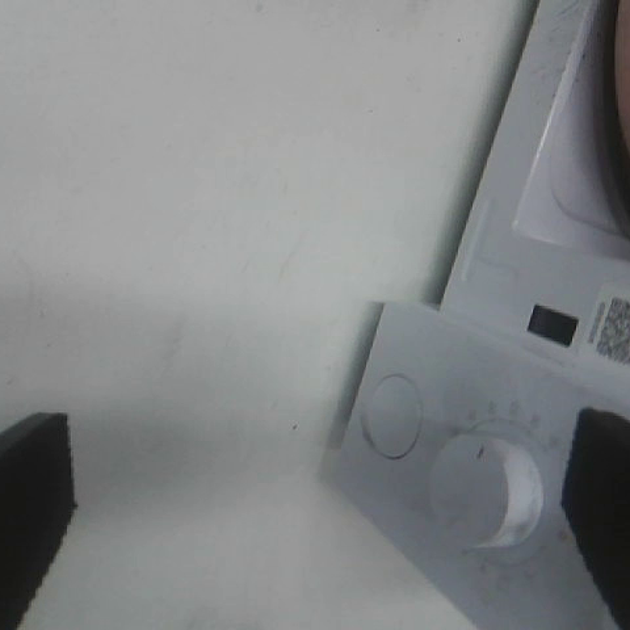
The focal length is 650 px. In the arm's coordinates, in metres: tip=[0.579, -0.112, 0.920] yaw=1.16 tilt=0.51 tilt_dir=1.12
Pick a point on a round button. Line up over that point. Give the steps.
Round button: at (391, 420)
Spot straight below the gripper: (103, 230)
Offset right in the image ≈ 0.106 m
Offset up in the image ≈ -0.091 m
Image right, in the arm's axes = (cos(yaw), sin(yaw)) = (cos(1.16), sin(1.16)) = (0.399, 0.917)
Image up, in the arm's axes = (-sin(yaw), cos(yaw)) = (-0.917, 0.399)
Move = offset right × image right + offset up × image up = 0.106 × (0.399, 0.917) + (-0.091) × (-0.917, 0.399) = (0.126, 0.061) m
Goal = tip + move = (0.579, -0.112) + (0.126, 0.061) = (0.705, -0.051) m
Distance to move = √(0.126² + 0.061²) = 0.140 m
Lined up before moving (within 0.02 m)? 0.140 ≥ 0.02, so no
